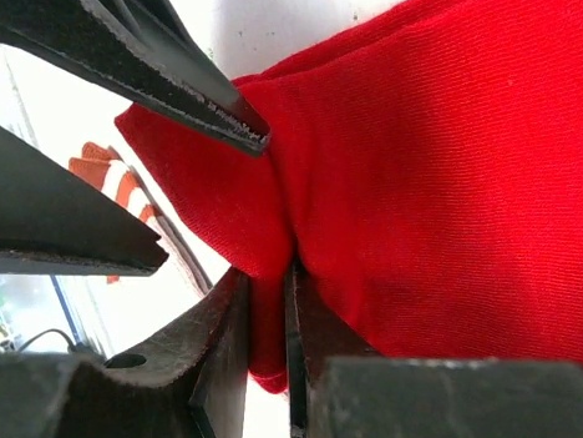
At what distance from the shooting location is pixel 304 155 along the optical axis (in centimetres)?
12.6

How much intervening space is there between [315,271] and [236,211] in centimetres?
2.6

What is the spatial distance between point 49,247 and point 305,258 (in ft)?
0.205

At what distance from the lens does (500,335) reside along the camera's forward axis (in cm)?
10.9

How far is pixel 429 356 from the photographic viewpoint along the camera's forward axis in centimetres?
12.3

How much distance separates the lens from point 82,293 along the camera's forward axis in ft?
1.196

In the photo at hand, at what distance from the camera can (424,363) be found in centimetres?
3.4

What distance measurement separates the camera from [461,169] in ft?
0.329

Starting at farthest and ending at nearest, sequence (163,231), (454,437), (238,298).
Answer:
(163,231) > (238,298) > (454,437)

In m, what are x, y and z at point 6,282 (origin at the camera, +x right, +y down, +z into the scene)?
(-0.358, 0.080, 0.610)

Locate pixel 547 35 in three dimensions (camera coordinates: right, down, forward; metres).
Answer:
(0.043, -0.031, 0.081)

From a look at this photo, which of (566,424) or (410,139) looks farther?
(410,139)

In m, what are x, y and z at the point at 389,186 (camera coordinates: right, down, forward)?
(0.023, -0.008, 0.115)

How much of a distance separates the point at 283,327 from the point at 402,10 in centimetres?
8.4

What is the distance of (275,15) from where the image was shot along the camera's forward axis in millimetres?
130

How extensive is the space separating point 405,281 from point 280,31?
0.073 metres

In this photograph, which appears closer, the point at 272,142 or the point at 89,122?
the point at 272,142

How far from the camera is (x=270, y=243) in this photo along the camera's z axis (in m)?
0.130

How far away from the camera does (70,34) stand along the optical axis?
0.075 metres

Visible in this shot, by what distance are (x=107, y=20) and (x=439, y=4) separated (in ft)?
0.198

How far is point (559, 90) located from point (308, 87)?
57 millimetres

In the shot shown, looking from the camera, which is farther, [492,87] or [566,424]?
[492,87]

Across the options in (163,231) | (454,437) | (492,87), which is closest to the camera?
(454,437)
